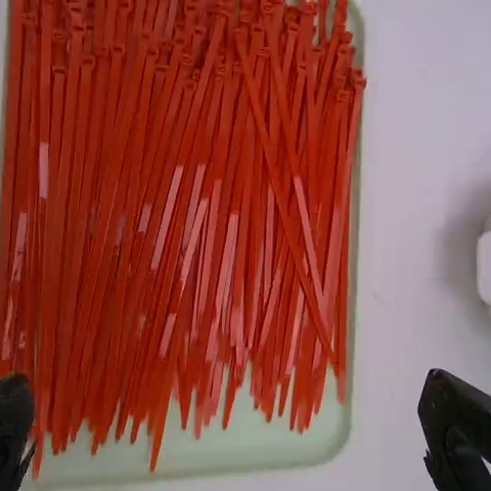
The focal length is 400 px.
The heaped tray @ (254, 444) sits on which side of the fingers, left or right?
Right.
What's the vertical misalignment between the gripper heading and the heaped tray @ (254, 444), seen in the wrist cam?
19.6cm down.
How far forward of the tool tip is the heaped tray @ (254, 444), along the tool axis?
13.8cm.
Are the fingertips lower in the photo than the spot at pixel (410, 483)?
No.
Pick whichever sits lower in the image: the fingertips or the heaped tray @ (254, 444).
The heaped tray @ (254, 444).
